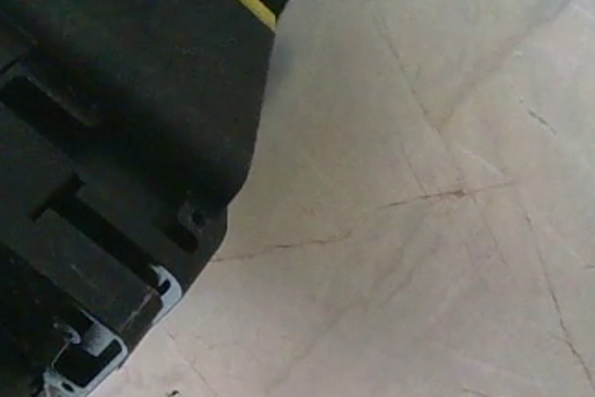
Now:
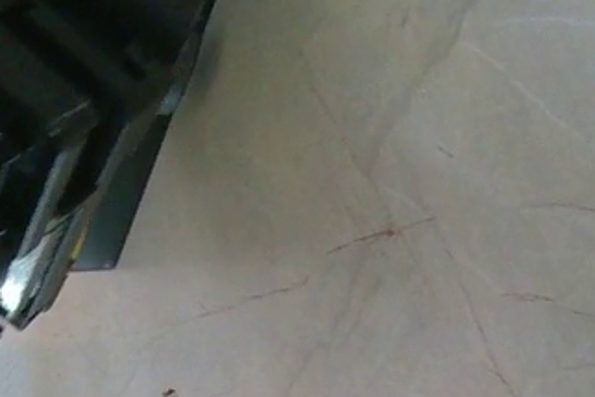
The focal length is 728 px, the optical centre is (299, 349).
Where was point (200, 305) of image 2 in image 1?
hidden
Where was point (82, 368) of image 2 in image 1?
hidden
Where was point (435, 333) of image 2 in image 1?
[499, 298]
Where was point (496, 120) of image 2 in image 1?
out of view
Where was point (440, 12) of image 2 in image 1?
out of view
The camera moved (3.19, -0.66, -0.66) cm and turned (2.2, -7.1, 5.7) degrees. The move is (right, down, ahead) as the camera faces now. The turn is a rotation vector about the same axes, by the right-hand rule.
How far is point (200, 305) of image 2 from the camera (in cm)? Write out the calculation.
Same point in image 1: hidden, so can't triangulate
Depth by eye ~ 24.9 cm
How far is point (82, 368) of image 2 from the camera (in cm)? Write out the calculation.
Same point in image 1: hidden, so can't triangulate
Depth by eye ~ 36.7 cm
